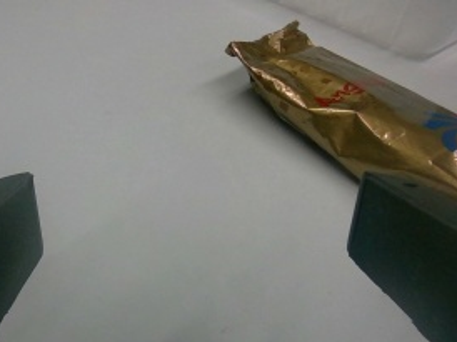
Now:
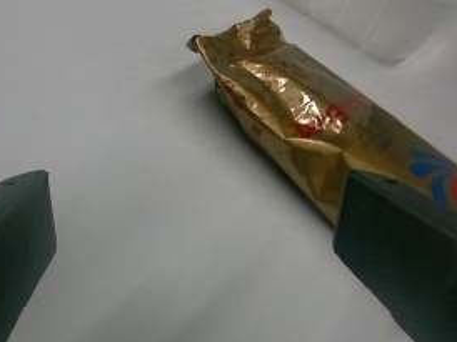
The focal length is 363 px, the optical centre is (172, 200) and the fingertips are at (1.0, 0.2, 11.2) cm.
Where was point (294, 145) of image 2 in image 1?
[315, 113]
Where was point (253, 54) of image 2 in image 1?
[282, 54]
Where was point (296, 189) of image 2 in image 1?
[320, 151]
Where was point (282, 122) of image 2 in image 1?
[305, 97]
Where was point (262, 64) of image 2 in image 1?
[289, 59]
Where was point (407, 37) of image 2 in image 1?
[432, 32]
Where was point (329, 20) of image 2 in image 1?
[358, 30]
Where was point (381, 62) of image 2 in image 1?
[411, 58]
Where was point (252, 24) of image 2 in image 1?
[282, 33]
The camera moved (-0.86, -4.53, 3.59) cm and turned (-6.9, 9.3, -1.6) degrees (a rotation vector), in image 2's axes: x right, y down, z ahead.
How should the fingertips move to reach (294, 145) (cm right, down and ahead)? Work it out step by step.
Match in image 1: (315, 113)
Lens distortion: small
Without the rotation = (315, 113) rotated by (6.9, -9.3, 1.6) degrees = (257, 74)
Disparity in y = 74 - 145 = -71 px
Pixels from centre = 74 - 200 = -126 px
Depth = (focal length * move down - pixels from centre * move ahead) / disparity = (363 * (-4.53) - (-126) * 3.59) / (-71) = (-1644.39 - (-452.34)) / (-71) = -1192.05 / (-71) = 16.8 cm
Right of the camera = (x - centre x) * depth / focal length = (294 - 172) * 16.8 / 363 = 5.6 cm
Down from the camera = (y - centre y) * depth / focal length = (145 - 200) * 16.8 / 363 = -2.5 cm
From the fingertips = (right, down, depth) - fingertips = (5.6, -2.5, 16.8) - (1.0, 0.2, 11.2) = (4.6, -2.7, 5.6) cm
Between the fingers? no
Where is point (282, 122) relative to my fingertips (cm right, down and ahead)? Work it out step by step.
Match in image 1: (305, 97)
Lens distortion: small
Without the rotation = (305, 97) rotated by (6.9, -9.3, 1.6) degrees = (249, 57)
Disparity in y = 57 - 122 = -65 px
Pixels from centre = 57 - 200 = -143 px
Depth = (focal length * move down - pixels from centre * move ahead) / disparity = (363 * (-4.53) - (-143) * 3.59) / (-65) = (-1644.39 - (-513.37)) / (-65) = -1131.02 / (-65) = 17.4 cm
Right of the camera = (x - centre x) * depth / focal length = (282 - 172) * 17.4 / 363 = 5.3 cm
Down from the camera = (y - centre y) * depth / focal length = (122 - 200) * 17.4 / 363 = -3.7 cm
From the fingertips = (right, down, depth) - fingertips = (5.3, -3.7, 17.4) - (1.0, 0.2, 11.2) = (4.3, -3.9, 6.2) cm
Between the fingers? no
